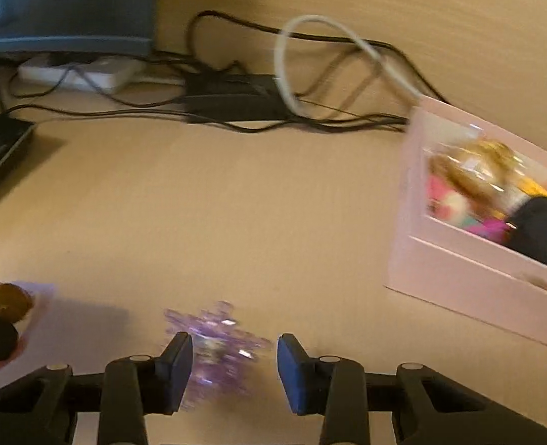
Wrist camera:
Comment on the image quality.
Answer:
Slightly blurry, with warm lighting.
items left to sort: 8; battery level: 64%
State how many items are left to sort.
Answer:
There are 8 items left to sort.
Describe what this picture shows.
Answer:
A black two-fingered gripper reaches toward a purple, spiky snowflake-shaped object on a tabletop, with a pink box of assorted items and tangled cables nearby.
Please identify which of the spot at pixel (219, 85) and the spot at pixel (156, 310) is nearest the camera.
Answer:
The spot at pixel (156, 310).
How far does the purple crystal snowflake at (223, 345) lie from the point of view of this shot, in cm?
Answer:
About 20.8 centimeters.
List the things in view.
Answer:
There are black gripper fingers, a purple spiky object, an open pink box of assorted items, black and white cables, a black power brick and part of a dark screen.
